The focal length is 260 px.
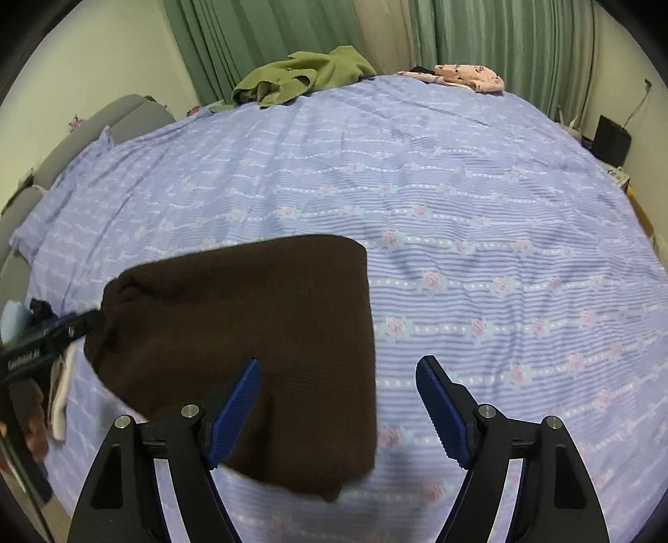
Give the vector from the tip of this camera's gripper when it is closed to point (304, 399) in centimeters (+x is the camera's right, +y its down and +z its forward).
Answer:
(-2.2, 3.3, 1.9)

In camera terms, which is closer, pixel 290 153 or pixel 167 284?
pixel 167 284

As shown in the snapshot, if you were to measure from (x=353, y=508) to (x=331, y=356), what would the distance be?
139 mm

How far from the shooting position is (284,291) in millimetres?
191

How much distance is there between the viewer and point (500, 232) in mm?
278

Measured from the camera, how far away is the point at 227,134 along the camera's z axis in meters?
0.617

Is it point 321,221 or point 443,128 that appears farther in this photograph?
point 443,128

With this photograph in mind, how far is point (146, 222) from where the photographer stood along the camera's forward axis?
420 millimetres

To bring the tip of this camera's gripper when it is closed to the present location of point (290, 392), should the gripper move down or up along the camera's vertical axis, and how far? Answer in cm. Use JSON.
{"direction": "down", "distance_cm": 2.9}

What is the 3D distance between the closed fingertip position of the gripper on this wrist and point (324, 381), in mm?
36

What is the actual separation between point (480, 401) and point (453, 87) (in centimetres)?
103.5

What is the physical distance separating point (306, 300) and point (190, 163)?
2.041ft

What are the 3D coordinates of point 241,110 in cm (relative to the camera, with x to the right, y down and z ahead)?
(-39.4, -72.5, 81.6)

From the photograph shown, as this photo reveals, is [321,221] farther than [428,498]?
Yes

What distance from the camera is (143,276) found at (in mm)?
186

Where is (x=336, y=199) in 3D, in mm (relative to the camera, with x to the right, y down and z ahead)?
(-2, -122, 340)

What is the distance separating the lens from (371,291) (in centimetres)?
26.3

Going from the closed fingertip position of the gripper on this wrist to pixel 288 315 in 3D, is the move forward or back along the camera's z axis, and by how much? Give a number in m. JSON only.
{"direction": "forward", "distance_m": 0.055}

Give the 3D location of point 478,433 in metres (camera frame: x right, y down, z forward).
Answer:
(0.044, 0.046, 0.063)

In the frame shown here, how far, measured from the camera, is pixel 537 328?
0.211 metres

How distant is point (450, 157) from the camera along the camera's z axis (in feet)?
1.200

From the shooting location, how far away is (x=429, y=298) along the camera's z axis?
0.814ft

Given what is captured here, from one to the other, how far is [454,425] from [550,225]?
0.365 m

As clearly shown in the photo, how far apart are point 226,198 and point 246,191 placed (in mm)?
39

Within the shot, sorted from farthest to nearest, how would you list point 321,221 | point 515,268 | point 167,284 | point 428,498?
point 321,221
point 515,268
point 167,284
point 428,498

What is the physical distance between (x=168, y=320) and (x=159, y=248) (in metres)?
0.261

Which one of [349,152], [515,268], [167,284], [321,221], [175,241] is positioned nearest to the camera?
[167,284]
